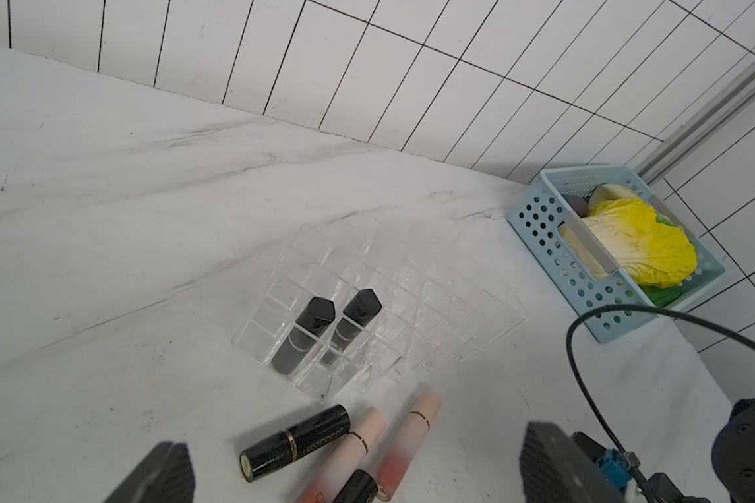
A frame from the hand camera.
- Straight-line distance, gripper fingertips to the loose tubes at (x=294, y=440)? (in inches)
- 8.7 inches.
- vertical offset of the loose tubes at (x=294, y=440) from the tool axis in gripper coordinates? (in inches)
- 6.9 inches down.
